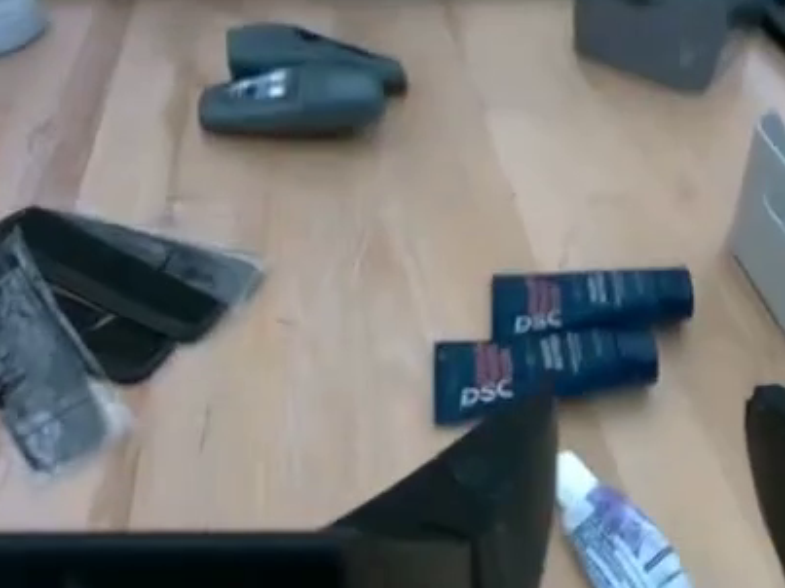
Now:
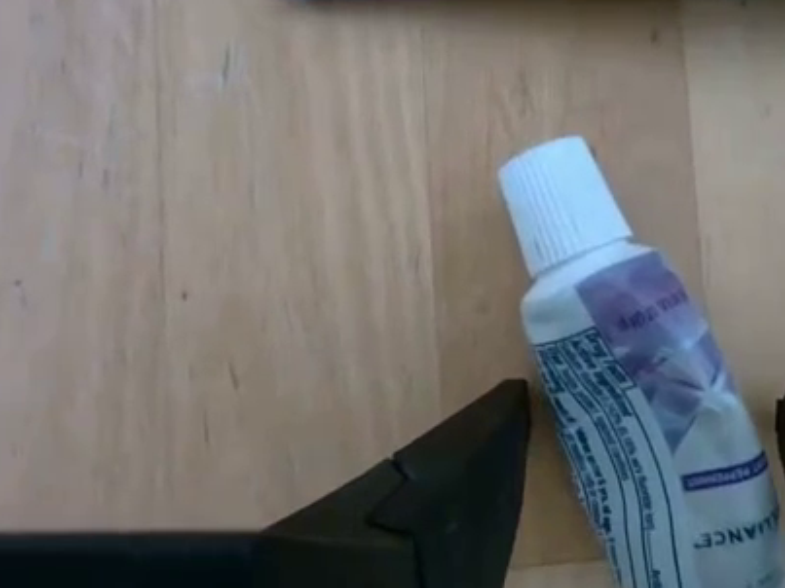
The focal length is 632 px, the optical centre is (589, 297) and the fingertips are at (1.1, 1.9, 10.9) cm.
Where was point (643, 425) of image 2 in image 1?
[622, 551]
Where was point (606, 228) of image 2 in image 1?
[591, 480]
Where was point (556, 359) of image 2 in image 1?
[583, 531]
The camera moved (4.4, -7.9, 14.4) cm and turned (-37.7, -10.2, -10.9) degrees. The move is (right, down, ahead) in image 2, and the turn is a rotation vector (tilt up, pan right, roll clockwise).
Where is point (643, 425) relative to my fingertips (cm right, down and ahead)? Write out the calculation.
In image 1: (622, 551)
Lens distortion: small
With the camera's turn undone = (622, 551) rotated by (37.7, 10.2, 10.9) degrees = (729, 133)
Parallax in y = 133 - 425 = -292 px
Pixels from centre = 133 - 297 = -164 px
Depth = (focal length * move down - pixels from centre * move ahead) / parallax = (632 * (-7.9) - (-164) * 14.4) / (-292) = (-4992.8 - (-2361.6)) / (-292) = -2631.2 / (-292) = 9.0 cm
Right of the camera = (x - centre x) * depth / focal length = (643 - 589) * 9.0 / 632 = 0.8 cm
Down from the camera = (y - centre y) * depth / focal length = (425 - 297) * 9.0 / 632 = 1.8 cm
From the fingertips = (right, down, depth) - fingertips = (0.8, 1.8, 9.0) - (1.1, 1.9, 10.9) = (-0.3, -0.1, -1.9) cm
Is that point where the fingertips would close? yes
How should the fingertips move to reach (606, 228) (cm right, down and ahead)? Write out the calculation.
In image 1: (591, 480)
Lens distortion: small
With the camera's turn undone = (591, 480) rotated by (37.7, 10.2, 10.9) degrees = (716, 57)
Parallax in y = 57 - 228 = -171 px
Pixels from centre = 57 - 297 = -240 px
Depth = (focal length * move down - pixels from centre * move ahead) / parallax = (632 * (-7.9) - (-240) * 14.4) / (-171) = (-4992.8 - (-3456)) / (-171) = -1536.8 / (-171) = 9.0 cm
Right of the camera = (x - centre x) * depth / focal length = (606 - 589) * 9.0 / 632 = 0.2 cm
Down from the camera = (y - centre y) * depth / focal length = (228 - 297) * 9.0 / 632 = -1.0 cm
From the fingertips = (right, down, depth) - fingertips = (0.2, -1.0, 9.0) - (1.1, 1.9, 10.9) = (-0.9, -2.9, -1.9) cm
Is that point where the fingertips would close? no
